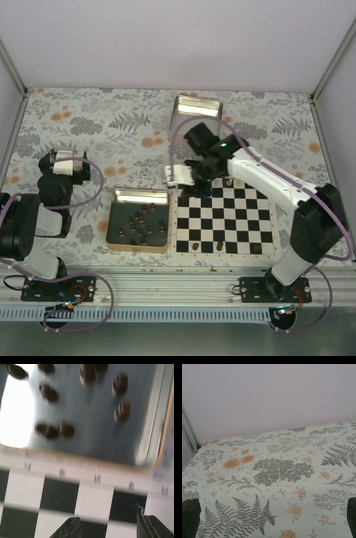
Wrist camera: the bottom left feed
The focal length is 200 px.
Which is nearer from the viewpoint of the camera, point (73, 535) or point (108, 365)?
point (73, 535)

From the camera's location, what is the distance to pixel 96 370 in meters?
0.213

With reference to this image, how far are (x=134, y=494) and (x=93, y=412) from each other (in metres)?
0.098

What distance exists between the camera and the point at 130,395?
21.6 centimetres

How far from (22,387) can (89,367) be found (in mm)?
76

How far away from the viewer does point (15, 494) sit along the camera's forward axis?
22.1cm

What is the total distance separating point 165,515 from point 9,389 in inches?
8.42

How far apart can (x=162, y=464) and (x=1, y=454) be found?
0.561ft

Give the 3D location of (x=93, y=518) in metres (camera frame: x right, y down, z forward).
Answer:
(0.008, 0.072, 0.216)

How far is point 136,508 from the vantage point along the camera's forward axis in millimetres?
214

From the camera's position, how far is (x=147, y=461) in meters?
0.212

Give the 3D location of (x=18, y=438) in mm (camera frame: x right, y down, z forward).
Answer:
(-70, -13, 221)

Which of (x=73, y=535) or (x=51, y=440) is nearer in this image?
(x=73, y=535)

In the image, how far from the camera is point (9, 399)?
222mm

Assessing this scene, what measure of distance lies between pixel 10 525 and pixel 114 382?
18.1 cm

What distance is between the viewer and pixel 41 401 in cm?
22.1

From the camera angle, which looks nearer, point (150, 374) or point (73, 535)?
point (73, 535)

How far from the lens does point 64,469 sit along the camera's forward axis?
219 mm

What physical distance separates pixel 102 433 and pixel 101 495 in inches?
2.63

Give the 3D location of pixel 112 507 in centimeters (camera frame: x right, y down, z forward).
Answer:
(2.8, 6.1, 21.5)

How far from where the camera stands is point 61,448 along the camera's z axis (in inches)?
8.60
